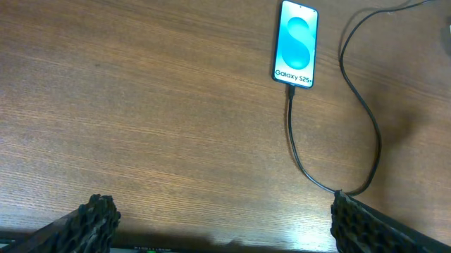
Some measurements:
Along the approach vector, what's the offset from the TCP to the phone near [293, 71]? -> 0.323 m
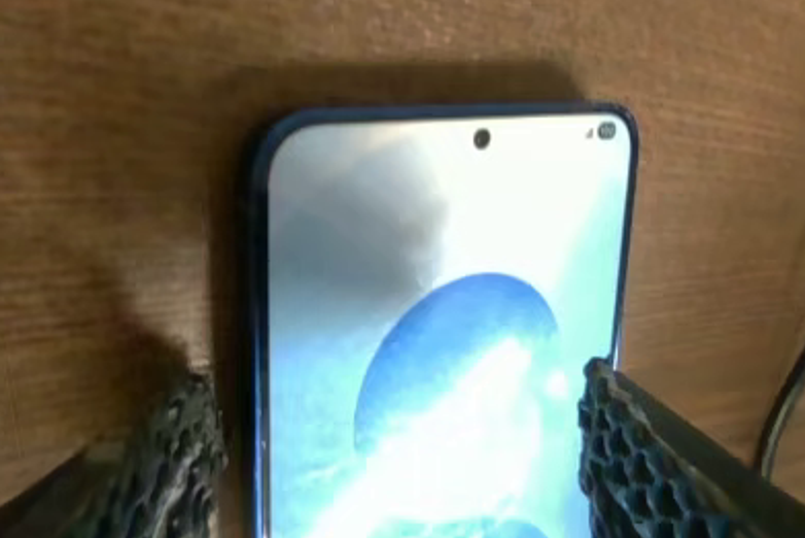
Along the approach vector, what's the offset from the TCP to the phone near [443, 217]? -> 0.021 m
